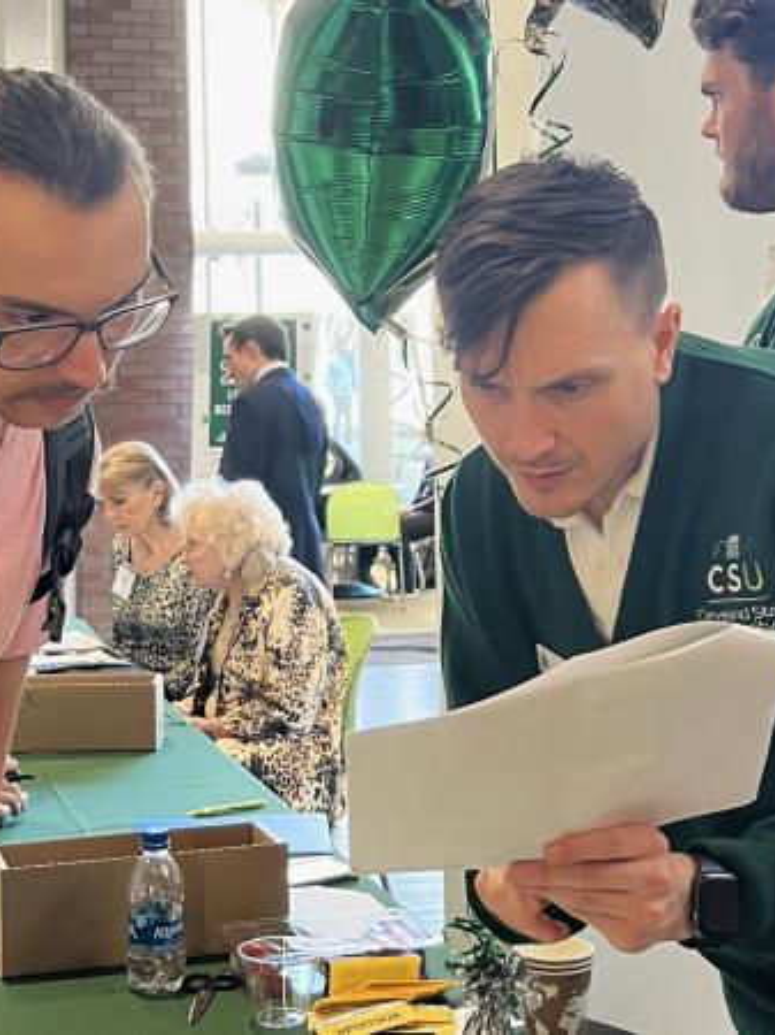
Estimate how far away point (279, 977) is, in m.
1.864
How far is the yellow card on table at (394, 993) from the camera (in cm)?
187.8
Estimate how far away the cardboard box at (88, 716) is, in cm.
345.7
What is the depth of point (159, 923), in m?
1.962
